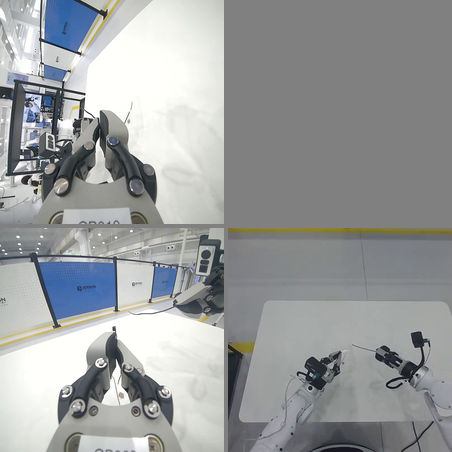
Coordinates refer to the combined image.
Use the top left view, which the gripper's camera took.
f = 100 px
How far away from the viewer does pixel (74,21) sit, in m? ~2.310 m
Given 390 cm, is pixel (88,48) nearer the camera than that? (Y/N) Y
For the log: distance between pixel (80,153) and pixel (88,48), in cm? ~345.9 cm
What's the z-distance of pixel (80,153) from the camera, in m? ~0.077 m
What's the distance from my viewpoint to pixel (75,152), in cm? ~7.9 cm
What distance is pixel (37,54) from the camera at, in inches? ~153.4 in
